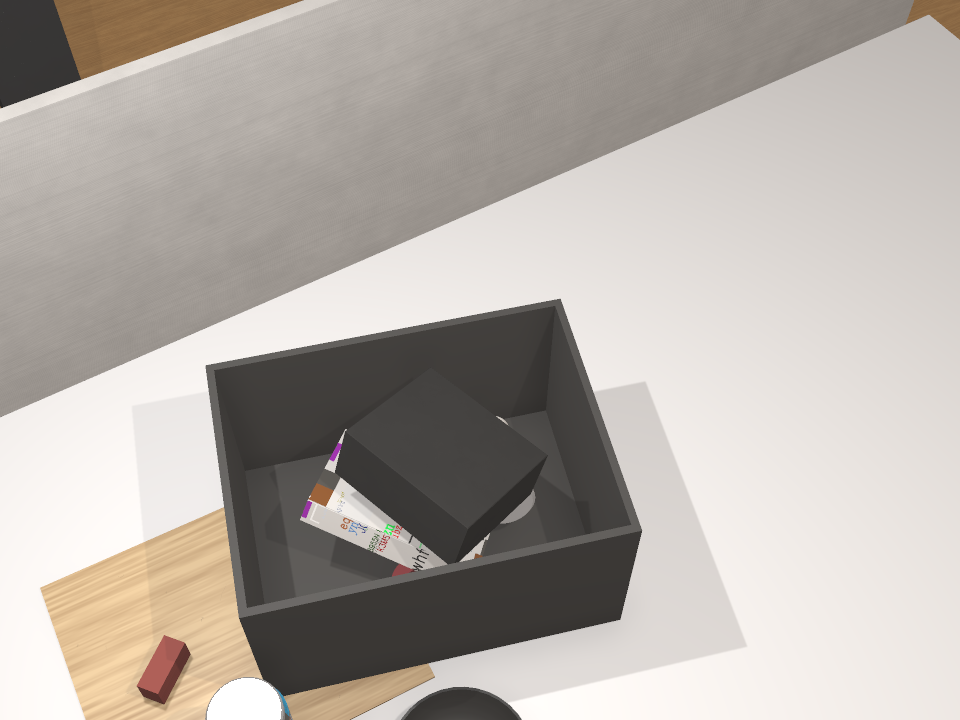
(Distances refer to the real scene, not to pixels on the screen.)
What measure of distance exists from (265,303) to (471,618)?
58.0 cm

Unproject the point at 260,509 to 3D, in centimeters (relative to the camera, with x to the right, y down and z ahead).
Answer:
(-26.4, 18.0, 145.9)

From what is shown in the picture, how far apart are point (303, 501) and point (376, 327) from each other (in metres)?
0.28

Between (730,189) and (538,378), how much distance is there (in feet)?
1.63

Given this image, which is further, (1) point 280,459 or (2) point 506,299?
(2) point 506,299

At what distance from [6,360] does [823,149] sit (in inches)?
46.96

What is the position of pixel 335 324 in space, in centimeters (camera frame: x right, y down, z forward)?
(-19.4, -4.8, 162.7)

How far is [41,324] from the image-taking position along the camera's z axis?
5.000 ft

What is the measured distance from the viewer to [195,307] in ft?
5.42

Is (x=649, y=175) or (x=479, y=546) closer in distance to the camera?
(x=479, y=546)

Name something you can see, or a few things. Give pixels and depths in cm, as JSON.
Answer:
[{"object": "block", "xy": [163, 669], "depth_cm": 131.2}]

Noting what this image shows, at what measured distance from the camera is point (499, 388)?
1475 millimetres

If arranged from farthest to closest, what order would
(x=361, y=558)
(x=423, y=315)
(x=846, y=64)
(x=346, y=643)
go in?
1. (x=846, y=64)
2. (x=423, y=315)
3. (x=361, y=558)
4. (x=346, y=643)

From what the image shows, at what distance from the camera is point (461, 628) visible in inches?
50.96

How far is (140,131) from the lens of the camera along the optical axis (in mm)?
1383

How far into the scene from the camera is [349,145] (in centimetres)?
157.8

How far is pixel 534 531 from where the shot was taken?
1443 mm

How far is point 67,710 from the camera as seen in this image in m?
1.32
